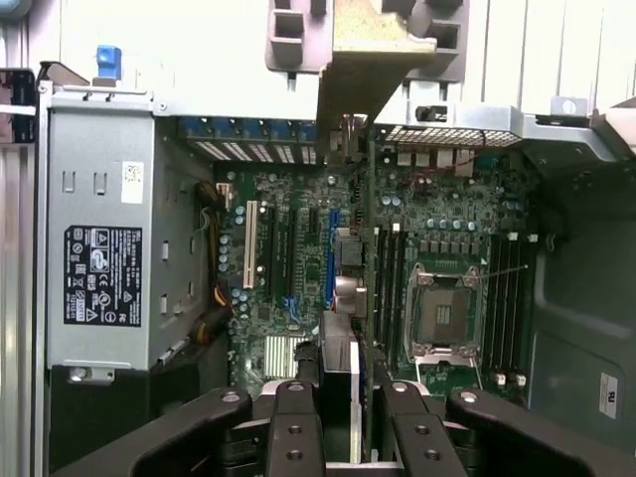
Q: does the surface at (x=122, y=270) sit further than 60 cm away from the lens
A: No.
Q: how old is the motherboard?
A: can't tell from the photo
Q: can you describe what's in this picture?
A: a black robot gripper holds an upright card over an open computer case, with a green motherboard, memory slots, a processor socket and a grey metal box with a black label on the left.
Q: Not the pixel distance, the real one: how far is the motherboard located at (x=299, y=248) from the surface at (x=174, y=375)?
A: 17.1 cm or so.
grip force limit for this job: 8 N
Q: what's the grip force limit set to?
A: 8 N
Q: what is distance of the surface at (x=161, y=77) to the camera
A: It's about 40.5 cm away.
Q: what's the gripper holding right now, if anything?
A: it looks like it's holding an upright circuit board or expansion card with a metal bracket on its end.
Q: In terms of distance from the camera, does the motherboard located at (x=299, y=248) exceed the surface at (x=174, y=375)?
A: Yes.
